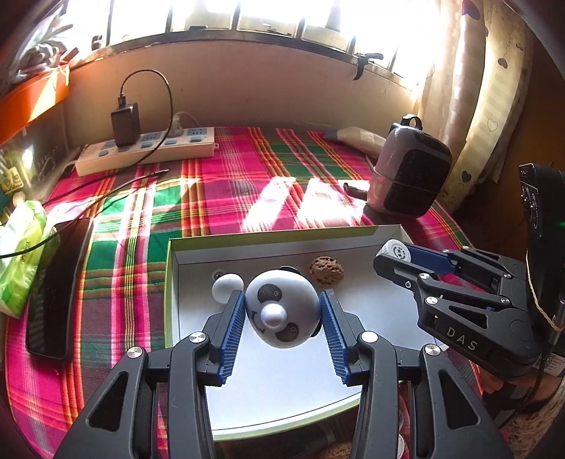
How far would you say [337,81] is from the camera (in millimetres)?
409

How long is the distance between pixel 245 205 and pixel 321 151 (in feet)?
0.767

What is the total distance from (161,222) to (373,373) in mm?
229

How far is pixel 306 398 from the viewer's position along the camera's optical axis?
128 millimetres

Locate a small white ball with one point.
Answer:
[228,286]

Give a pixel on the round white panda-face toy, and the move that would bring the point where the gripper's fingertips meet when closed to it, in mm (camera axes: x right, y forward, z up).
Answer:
(283,313), offset (1, -25, -2)

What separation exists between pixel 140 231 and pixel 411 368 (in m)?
0.248

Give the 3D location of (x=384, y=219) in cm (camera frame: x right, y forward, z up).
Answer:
(14.8, 28.8, 3.0)

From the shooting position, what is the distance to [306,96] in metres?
0.425

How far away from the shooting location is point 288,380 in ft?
0.447

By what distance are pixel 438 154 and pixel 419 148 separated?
3.7cm

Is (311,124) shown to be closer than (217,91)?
No

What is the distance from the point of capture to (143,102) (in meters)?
0.316

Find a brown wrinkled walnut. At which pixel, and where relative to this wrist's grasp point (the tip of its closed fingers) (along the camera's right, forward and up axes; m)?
[327, 270], offset (0.037, 0.046, 0.009)

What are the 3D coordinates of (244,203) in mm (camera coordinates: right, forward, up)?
(-44, 250, 42)

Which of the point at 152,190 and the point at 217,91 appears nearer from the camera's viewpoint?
the point at 152,190

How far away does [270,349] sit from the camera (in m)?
0.150

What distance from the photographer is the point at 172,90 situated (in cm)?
32.7

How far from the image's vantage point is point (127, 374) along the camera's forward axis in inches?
2.01

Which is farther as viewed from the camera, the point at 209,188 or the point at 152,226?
the point at 209,188
